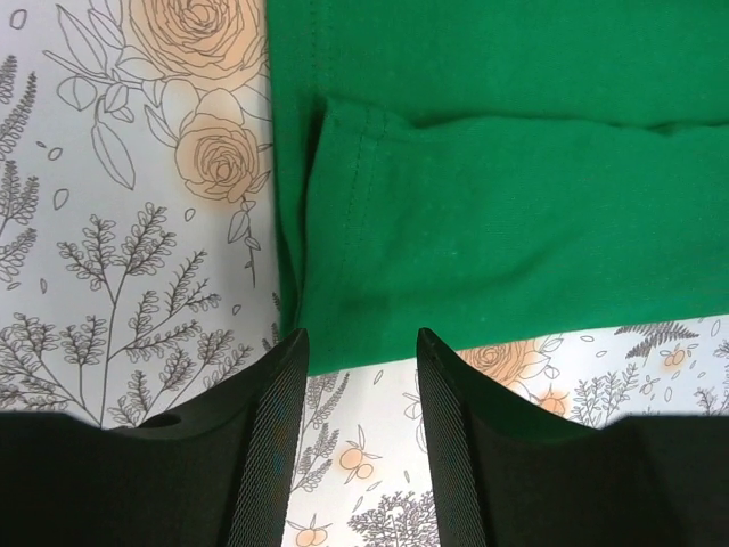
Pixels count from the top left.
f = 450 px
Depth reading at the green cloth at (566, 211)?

Roughly 18.4 centimeters from the viewpoint.

